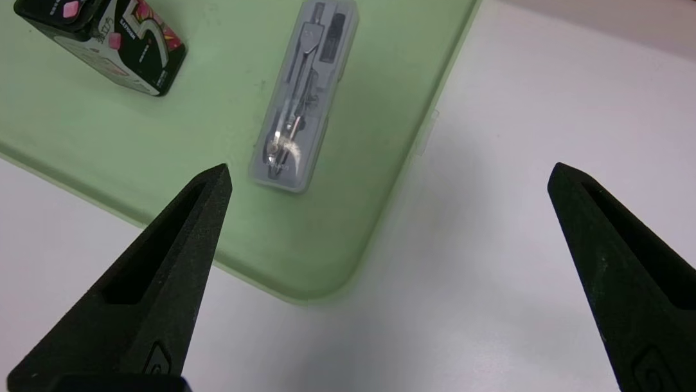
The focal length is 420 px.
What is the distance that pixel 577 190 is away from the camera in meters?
0.101

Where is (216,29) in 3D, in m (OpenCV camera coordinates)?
(-0.090, -0.114, 0.284)

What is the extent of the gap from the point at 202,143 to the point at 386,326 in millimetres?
161

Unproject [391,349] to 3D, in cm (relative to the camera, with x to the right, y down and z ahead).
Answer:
(2.4, 8.6, 23.2)

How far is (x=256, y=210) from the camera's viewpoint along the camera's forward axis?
0.839 ft

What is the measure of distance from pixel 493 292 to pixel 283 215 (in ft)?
0.424

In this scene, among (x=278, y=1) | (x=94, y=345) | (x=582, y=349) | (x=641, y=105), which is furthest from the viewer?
(x=278, y=1)

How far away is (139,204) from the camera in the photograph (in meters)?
0.265

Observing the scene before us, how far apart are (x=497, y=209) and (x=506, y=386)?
9.6 cm

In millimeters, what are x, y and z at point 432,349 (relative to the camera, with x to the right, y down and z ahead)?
(46, 85, 230)

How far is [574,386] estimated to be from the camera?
0.218 meters

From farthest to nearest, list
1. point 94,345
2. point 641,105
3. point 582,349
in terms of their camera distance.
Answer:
point 641,105 > point 582,349 > point 94,345

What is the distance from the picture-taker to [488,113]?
253 millimetres

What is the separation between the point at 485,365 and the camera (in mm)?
225

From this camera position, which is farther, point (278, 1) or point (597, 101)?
point (278, 1)

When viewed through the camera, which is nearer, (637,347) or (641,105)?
(637,347)

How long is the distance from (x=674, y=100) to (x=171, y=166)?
1.015 ft

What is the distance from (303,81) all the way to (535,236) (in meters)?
0.164

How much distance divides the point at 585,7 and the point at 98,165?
33.0 centimetres

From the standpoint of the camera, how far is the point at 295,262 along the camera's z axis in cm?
24.7

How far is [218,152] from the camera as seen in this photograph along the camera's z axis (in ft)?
0.872

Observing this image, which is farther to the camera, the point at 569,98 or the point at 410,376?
the point at 569,98

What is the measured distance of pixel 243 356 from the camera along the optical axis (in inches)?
9.47
